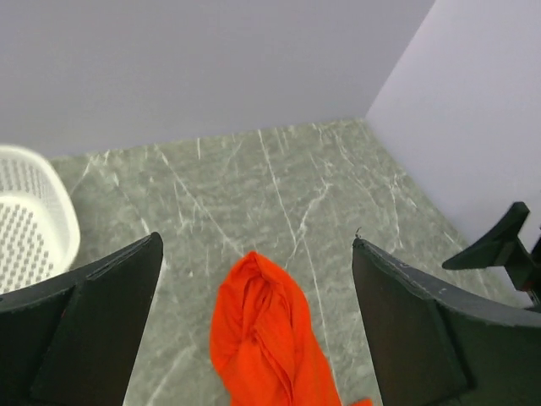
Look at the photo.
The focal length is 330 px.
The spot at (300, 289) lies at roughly 0.520 meters from the camera.
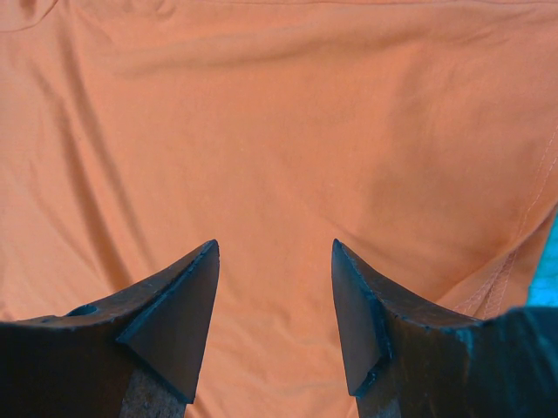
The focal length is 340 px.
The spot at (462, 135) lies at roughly 0.192 meters from the camera.
